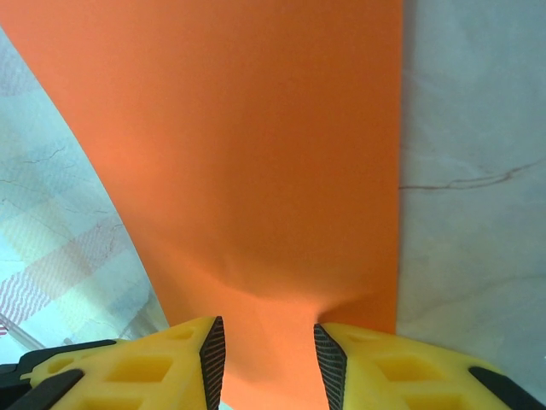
Between the surface at [64, 284] and the surface at [520, 378], which is nearer the lens?
Answer: The surface at [520, 378]
Tell me: the surface at [108, 161] or the surface at [80, 369], which is nearer the camera?
Answer: The surface at [80, 369]
At what distance from the camera does the surface at [406, 125] appear?
Answer: About 5.2cm
Estimate the distance from the camera to the surface at [260, 131].
Answer: About 6.7cm
How far off is the surface at [113, 55] from whoever took this picture?
Answer: About 7.9cm
